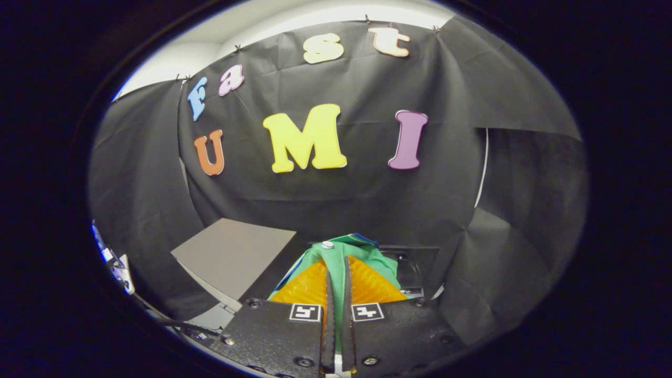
Could you figure out which of pixel (203, 161) and the flat grey raised lid panel at (233, 254) is farther away? Answer: pixel (203, 161)
Could you work out the distance between pixel (363, 93) and the flat grey raised lid panel at (233, 254)? Answer: 0.785 m
Work out how far the booth wall at (336, 199) is from the camera's viewpoint. Answer: 0.780 m
Compare the depth of pixel (272, 253) and pixel (340, 235). Which is farther? Answer: pixel (340, 235)
What's the camera depth reading for pixel (275, 193)? Answer: 0.816 m
I need the actual distance from pixel (340, 235) to the booth wall at (336, 199), not the on-screen one. Answer: 0.235 m
How far apart are pixel (275, 193) and pixel (418, 79) in real space, point to point? Answer: 0.917 m
